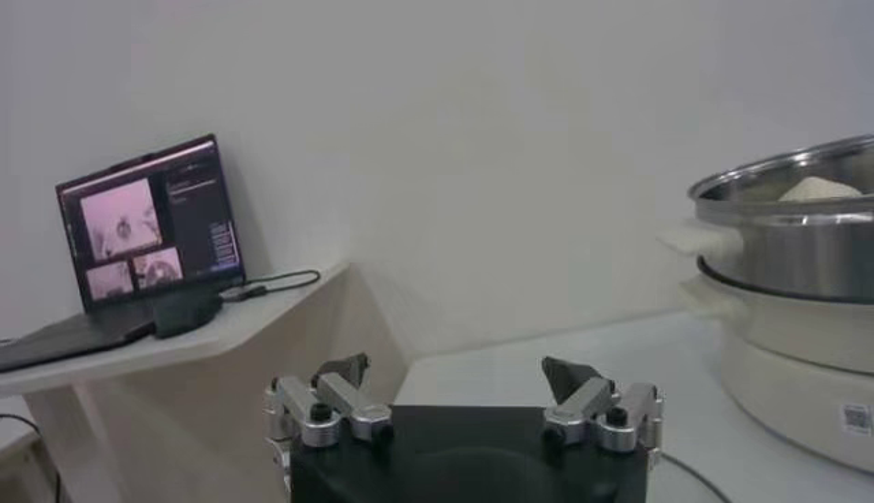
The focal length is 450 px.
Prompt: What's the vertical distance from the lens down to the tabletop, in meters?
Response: about 0.316 m

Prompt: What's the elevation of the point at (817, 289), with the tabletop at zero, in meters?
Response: about 0.155 m

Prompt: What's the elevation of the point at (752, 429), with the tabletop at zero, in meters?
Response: about 0.000 m

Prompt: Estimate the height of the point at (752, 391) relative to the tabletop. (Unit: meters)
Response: about 0.040 m

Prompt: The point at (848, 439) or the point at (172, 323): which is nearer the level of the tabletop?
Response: the point at (848, 439)

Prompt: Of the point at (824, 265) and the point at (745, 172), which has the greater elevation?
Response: the point at (745, 172)

